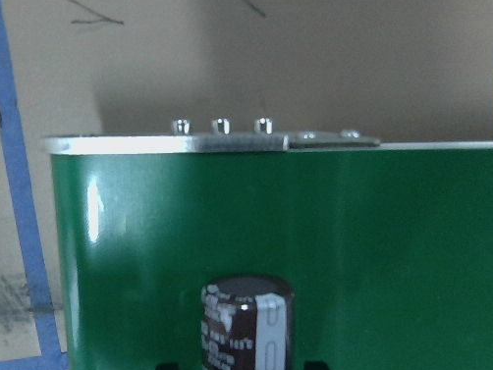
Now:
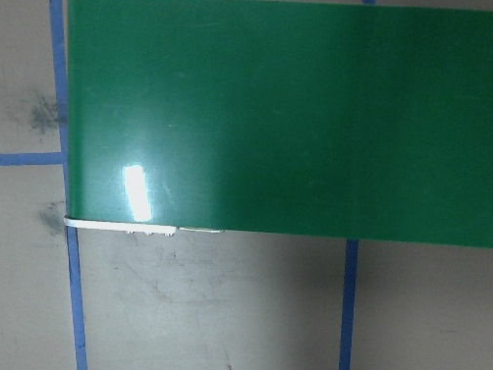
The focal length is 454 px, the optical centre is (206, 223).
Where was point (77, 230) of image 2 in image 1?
out of view
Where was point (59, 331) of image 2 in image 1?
out of view
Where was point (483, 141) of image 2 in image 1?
out of view
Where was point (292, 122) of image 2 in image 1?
[464, 336]
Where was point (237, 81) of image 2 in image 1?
[374, 283]
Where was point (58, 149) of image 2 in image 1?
[36, 352]
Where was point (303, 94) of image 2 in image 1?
[483, 292]
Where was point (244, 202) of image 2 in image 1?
out of view
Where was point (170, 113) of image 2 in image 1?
hidden
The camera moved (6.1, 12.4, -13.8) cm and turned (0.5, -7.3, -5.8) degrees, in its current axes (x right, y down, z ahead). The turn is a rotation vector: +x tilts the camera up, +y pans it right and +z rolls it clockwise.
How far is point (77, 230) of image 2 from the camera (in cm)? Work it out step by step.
In image 1: out of view, so can't triangulate
Depth by eye ≈ 39.7 cm
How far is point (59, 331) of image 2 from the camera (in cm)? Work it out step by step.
In image 1: out of view, so can't triangulate
Depth by eye ≈ 41.9 cm
